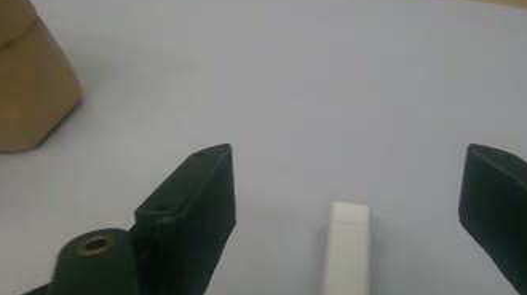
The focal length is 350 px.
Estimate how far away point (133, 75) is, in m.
0.242
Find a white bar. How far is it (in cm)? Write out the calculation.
Pixel: (347, 263)
Edge pixels: (324, 268), (369, 270)
Size in pixels = √((369 − 324)² + (270 − 268)²) = 45 px
Real size ≈ 1.8 cm
Depth = focal length × real size / size in pixels = 350 × 1.8 / 45 = 14.0 cm
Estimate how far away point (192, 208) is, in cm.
6.8
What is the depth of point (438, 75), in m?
0.256
